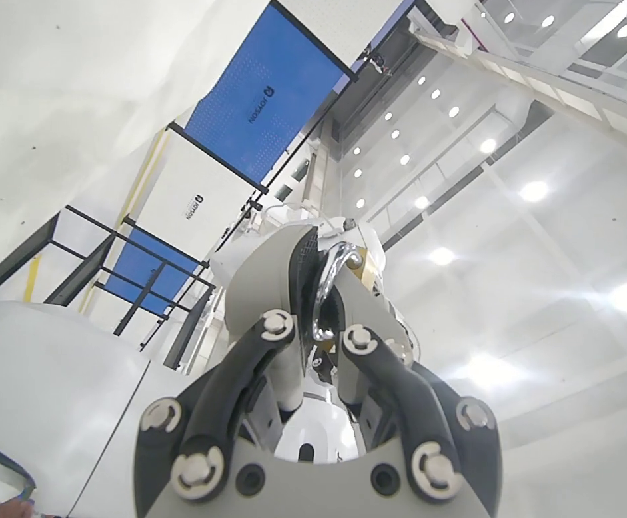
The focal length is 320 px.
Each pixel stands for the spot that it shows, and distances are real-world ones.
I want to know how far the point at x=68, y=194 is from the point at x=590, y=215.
Around 9.31 m.
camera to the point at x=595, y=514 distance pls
I'd estimate 4.78 m.
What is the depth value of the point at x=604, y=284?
6.12 m or so.
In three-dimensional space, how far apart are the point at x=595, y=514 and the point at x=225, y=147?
About 8.12 m apart.
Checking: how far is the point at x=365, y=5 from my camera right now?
That's 2.43 m.
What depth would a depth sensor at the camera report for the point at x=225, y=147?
I'd say 3.45 m.
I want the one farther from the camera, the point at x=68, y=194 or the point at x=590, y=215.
The point at x=590, y=215 is the more distant one.
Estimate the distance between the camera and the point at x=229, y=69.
Maybe 2.91 m.
